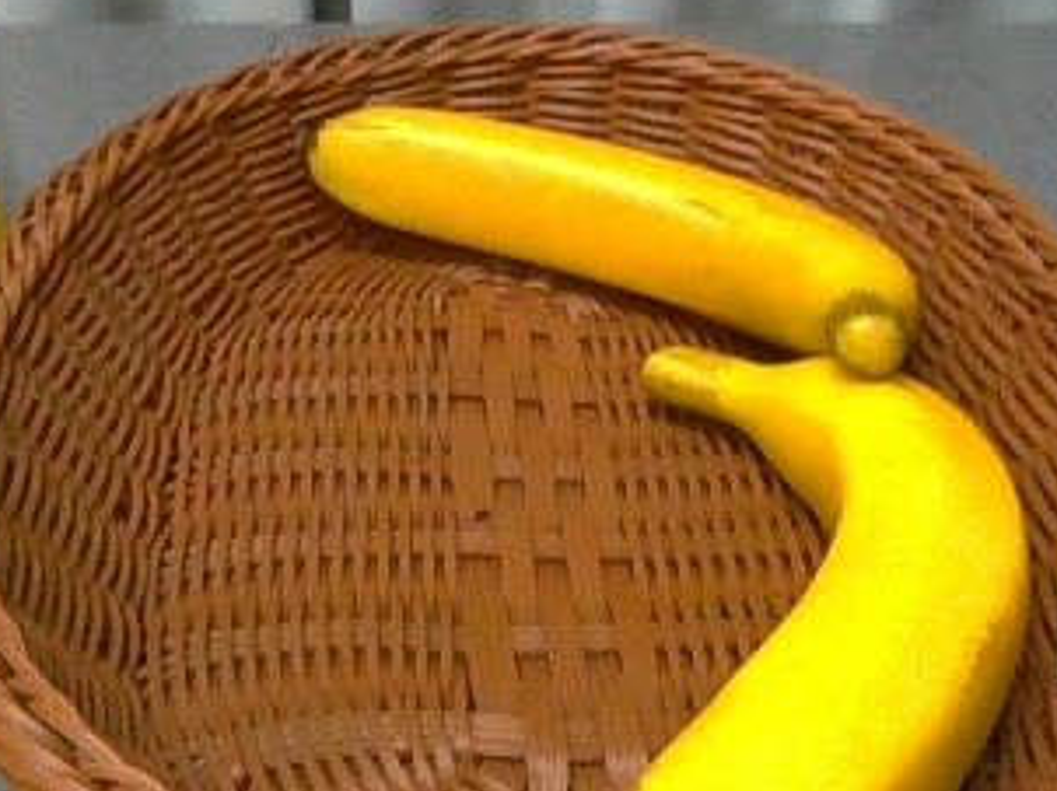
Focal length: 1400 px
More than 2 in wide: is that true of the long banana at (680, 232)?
No.
